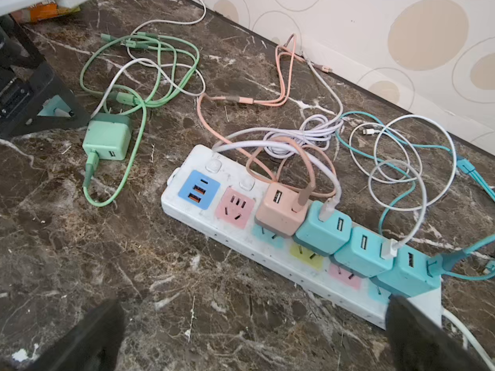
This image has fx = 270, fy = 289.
what's the forward distance to the coloured strip at (229, 175) from the fingertips along the tool axis
In m, please. Format: JSON -> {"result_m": 0.194}
Check whether the end effector's approach axis comes within 0.03 m of the coloured strip at (229, 175). Format: JSON -> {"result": false}
